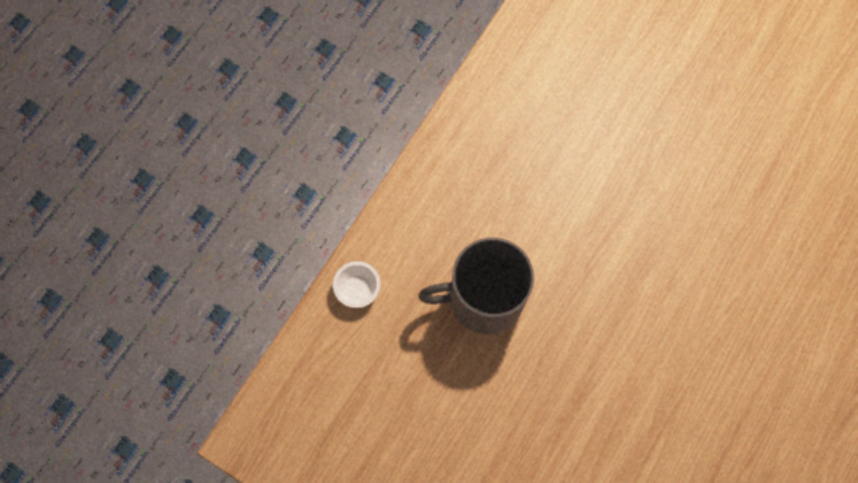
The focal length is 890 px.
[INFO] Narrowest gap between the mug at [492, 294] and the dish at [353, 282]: 2.0 inches
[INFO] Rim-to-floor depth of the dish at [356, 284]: 0.7 inches
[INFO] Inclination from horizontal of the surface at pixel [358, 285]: 0°
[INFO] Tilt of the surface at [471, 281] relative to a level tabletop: 0°
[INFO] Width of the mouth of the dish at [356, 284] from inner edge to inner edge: 1.8 inches
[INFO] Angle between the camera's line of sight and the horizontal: 73°
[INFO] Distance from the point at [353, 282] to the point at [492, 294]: 6.4 inches
